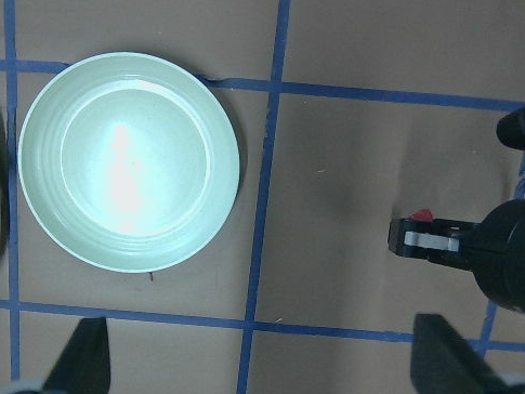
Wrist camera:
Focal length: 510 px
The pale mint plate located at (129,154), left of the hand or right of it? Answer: Looks like left.
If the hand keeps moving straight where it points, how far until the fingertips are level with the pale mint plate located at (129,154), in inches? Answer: Around 12.3 inches to go.
